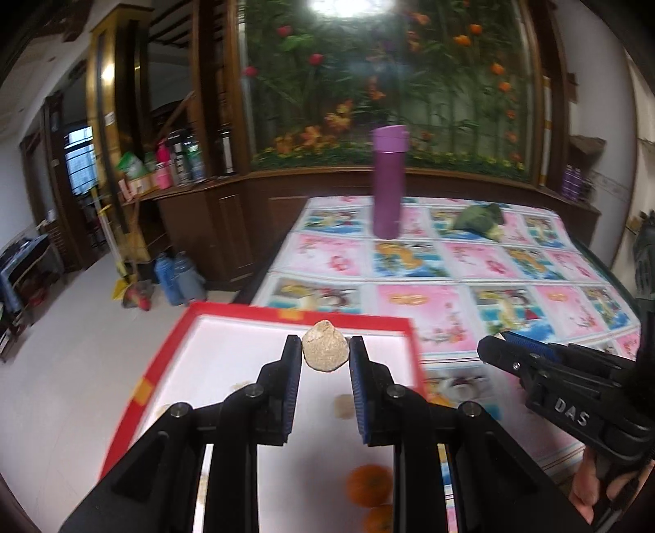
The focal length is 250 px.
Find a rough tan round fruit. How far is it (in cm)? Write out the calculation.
Position in the image: (326, 349)
Edges: (309, 329), (339, 367)
Size in the image = √((339 - 309)² + (367 - 329)²) = 48 px
Real size ≈ 2.4 cm
Depth = focal length × real size / size in the image = 250 × 2.4 / 48 = 12.5 cm
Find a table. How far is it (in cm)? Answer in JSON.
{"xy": [512, 263], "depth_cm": 39.3}
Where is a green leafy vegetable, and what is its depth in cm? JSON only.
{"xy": [479, 219], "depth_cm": 47.5}
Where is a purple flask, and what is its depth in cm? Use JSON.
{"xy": [388, 181], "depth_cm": 42.8}
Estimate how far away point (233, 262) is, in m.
1.556
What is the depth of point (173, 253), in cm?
155.5
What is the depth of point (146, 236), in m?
1.611
